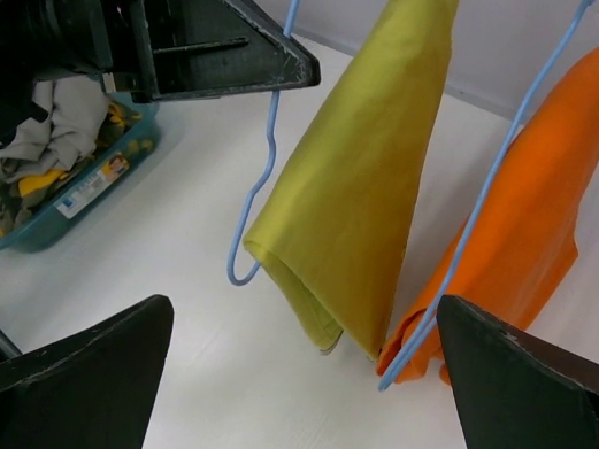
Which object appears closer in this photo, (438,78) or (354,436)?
(438,78)

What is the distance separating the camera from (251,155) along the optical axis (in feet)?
2.418

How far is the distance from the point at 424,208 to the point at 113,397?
577 millimetres

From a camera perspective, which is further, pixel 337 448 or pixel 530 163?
pixel 337 448

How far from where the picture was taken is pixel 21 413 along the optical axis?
73mm

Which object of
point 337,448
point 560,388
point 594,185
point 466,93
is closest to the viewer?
point 560,388

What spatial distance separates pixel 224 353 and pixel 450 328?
19.23 inches

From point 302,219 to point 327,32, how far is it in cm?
65.9

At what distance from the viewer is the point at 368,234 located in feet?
1.156

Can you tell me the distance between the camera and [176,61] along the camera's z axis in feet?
0.777

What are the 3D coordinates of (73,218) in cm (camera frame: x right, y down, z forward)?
(-35.5, -0.9, 71.5)

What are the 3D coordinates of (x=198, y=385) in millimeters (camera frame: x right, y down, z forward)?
(-129, 205, 568)

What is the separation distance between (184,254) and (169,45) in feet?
1.531

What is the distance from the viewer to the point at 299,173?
0.292 meters

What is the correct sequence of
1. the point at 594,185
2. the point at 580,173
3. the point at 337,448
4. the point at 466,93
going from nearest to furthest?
the point at 580,173 < the point at 337,448 < the point at 594,185 < the point at 466,93

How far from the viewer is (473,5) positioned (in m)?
0.618

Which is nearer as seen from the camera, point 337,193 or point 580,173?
point 337,193

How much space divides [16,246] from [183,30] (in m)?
0.607

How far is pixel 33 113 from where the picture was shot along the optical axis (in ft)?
0.985

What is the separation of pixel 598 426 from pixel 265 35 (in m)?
0.201

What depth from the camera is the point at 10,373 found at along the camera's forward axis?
85mm

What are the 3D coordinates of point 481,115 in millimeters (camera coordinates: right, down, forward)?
(283, -170, 697)

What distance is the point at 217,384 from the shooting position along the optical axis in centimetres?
56.5
